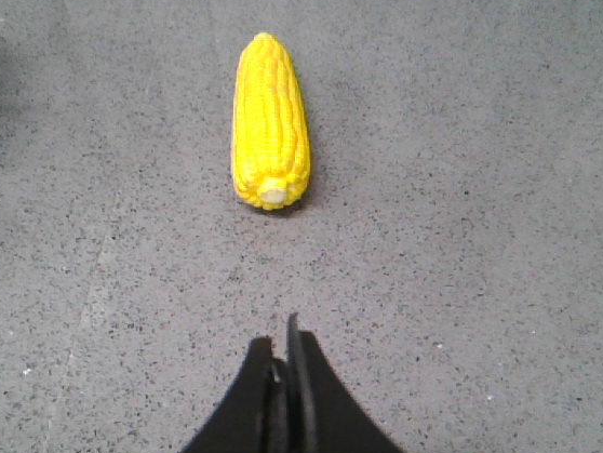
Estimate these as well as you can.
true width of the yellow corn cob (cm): 5
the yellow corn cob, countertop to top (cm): 4
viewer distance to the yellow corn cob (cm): 32
